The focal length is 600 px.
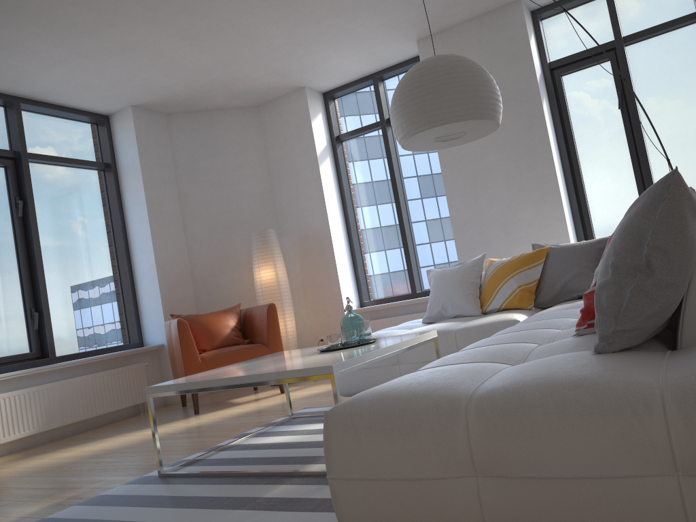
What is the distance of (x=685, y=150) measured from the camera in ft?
16.5

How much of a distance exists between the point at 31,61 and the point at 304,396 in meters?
3.44

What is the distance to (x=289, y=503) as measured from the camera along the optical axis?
214 centimetres

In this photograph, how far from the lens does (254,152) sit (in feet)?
21.7

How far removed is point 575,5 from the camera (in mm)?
5410

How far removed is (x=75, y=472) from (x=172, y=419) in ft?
4.83

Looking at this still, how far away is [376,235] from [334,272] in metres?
0.65

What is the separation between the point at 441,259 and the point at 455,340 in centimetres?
255

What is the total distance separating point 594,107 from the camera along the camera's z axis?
5.37 meters

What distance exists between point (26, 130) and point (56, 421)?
8.68 feet

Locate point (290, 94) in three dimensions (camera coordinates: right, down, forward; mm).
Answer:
(-615, -1786, 6452)

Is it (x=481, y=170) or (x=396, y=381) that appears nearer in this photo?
(x=396, y=381)

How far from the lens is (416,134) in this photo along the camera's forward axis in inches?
121

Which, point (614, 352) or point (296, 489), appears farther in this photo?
point (296, 489)

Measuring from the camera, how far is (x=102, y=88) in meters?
5.53

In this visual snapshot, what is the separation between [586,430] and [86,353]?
16.9 ft

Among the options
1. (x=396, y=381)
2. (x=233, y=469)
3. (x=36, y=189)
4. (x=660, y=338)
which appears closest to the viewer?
(x=396, y=381)

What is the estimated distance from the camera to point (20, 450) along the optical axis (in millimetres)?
4617

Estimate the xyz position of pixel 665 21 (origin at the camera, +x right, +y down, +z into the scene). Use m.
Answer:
(2.67, -2.01, 5.07)

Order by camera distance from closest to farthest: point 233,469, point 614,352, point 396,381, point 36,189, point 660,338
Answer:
point 614,352 → point 396,381 → point 660,338 → point 233,469 → point 36,189

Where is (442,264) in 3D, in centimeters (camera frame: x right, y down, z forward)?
(96, 3, 613)

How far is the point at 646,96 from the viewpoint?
5155 mm

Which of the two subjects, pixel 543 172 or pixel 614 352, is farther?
pixel 543 172
